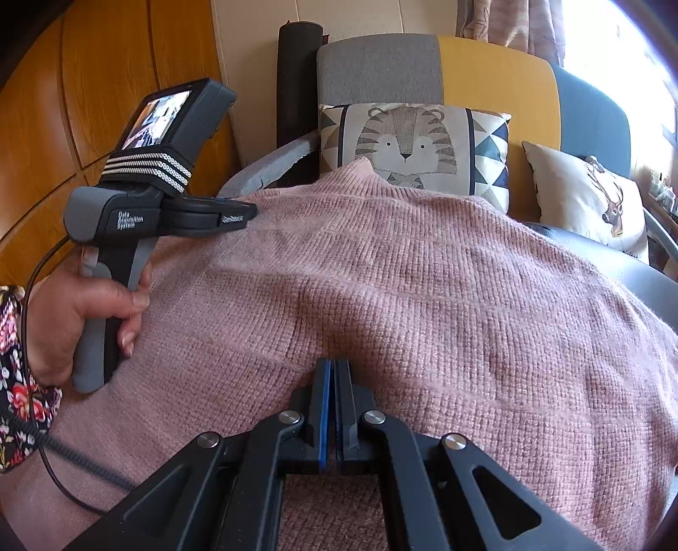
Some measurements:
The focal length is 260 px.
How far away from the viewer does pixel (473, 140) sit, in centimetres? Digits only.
47.3

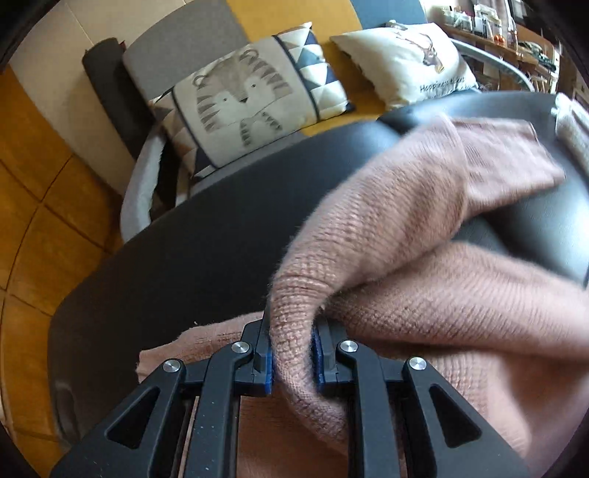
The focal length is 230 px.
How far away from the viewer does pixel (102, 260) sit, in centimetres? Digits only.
71.6

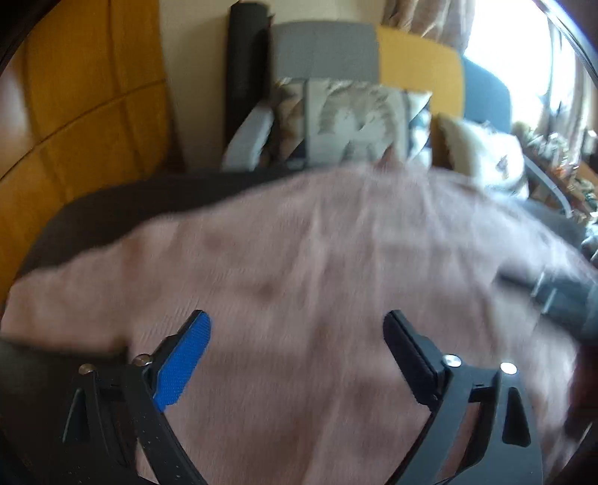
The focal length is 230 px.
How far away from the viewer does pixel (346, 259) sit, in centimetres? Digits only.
19.9

